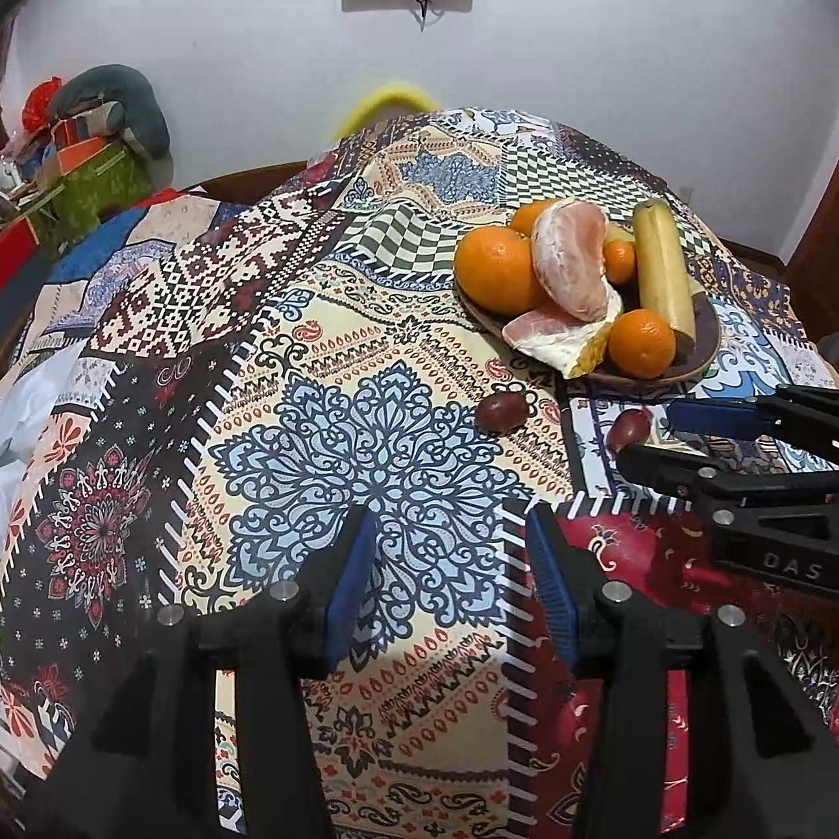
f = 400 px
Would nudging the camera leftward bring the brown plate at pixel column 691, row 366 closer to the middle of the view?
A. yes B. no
B
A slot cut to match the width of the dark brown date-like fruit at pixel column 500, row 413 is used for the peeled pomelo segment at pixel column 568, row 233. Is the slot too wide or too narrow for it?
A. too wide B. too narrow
B
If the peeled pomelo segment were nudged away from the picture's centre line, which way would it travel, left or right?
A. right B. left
A
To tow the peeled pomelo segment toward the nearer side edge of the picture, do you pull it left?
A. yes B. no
B
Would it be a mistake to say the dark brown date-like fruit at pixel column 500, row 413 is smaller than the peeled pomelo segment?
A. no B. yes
A
